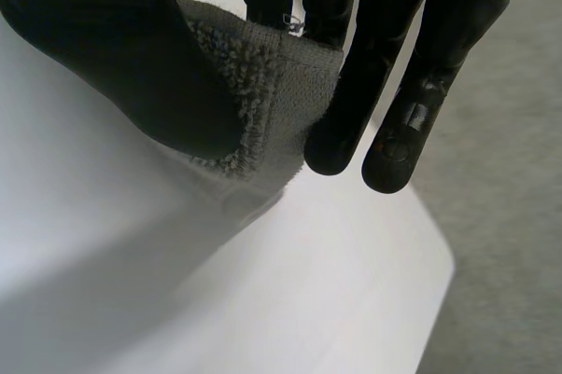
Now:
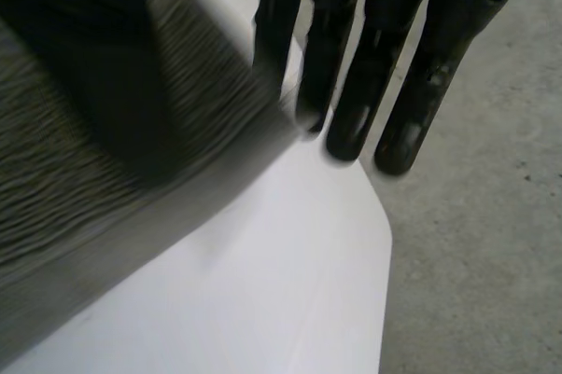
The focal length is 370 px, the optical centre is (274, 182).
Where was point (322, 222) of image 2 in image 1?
[381, 248]
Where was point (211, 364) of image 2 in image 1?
[303, 311]
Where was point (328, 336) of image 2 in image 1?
[378, 319]
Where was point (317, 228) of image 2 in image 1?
[377, 252]
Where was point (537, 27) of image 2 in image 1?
[560, 101]
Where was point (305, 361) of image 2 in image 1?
[359, 328]
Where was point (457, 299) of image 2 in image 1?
[524, 327]
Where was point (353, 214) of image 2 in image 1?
[411, 245]
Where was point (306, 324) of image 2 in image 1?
[362, 308]
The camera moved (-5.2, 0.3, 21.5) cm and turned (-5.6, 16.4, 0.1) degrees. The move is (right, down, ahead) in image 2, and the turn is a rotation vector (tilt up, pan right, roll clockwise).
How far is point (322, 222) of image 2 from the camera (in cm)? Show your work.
Same point in image 1: (381, 248)
Lens distortion: small
Without the rotation = (381, 248) rotated by (5.6, -16.4, -0.1) degrees = (272, 209)
Parallax in x = 272 − 322 = -50 px
Pixels from centre = 272 − 274 = -2 px
Depth = (focal length × move right − pixels from centre × move ahead) ÷ parallax = (370 × (-5.2) − (-2) × 21.5) ÷ (-50) = (-1924 − (-43)) ÷ (-50) = -1881 ÷ (-50) = 37.6 cm
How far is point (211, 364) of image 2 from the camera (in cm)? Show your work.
Same point in image 1: (303, 311)
Lens distortion: small
Without the rotation = (303, 311) rotated by (5.6, -16.4, -0.1) degrees = (197, 273)
Parallax in y = 273 − 364 = -91 px
Pixels from centre = 273 − 182 = 91 px
Depth = (focal length × move down − pixels from centre × move ahead) ÷ parallax = (370 × 0.3 − 91 × 21.5) ÷ (-91) = (111 − 1956.5) ÷ (-91) = -1845.5 ÷ (-91) = 20.3 cm
